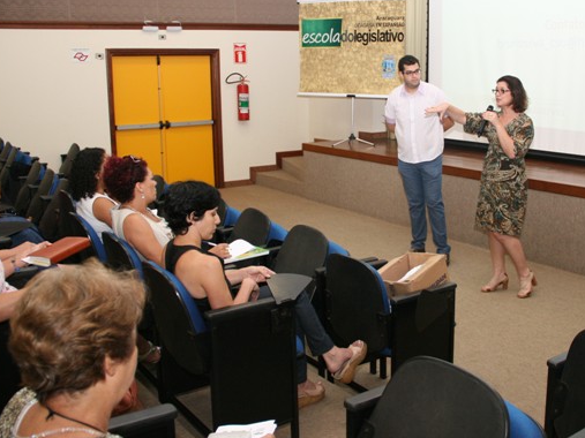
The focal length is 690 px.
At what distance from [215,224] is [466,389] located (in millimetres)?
1524

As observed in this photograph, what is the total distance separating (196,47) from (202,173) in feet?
5.45

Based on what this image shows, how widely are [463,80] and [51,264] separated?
5.11 meters

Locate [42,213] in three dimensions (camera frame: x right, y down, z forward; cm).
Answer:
(-192, -4, 537)

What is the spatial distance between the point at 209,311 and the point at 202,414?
89 cm

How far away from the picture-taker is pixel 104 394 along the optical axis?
1.53 meters

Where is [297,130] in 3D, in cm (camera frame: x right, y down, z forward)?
(7, -128, 1000)

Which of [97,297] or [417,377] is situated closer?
[97,297]

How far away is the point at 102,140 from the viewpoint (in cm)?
859

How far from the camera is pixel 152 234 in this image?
11.7 feet

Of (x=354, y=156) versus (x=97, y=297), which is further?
(x=354, y=156)

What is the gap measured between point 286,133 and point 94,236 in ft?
20.1

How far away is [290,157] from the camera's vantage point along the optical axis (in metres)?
9.95

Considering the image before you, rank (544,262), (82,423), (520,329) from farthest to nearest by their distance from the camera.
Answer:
1. (544,262)
2. (520,329)
3. (82,423)

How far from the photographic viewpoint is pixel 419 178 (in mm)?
5758

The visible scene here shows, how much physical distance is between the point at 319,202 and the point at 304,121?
205 cm

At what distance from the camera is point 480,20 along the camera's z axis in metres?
6.92

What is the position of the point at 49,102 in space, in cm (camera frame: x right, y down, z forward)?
(-286, -138, 823)

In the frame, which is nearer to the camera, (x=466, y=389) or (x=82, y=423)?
(x=82, y=423)

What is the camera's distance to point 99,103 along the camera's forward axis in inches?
335

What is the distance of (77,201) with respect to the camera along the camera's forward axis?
14.8 ft

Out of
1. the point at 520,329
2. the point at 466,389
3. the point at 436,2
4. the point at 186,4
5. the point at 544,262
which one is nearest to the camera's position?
the point at 466,389

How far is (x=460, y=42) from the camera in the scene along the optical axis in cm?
722
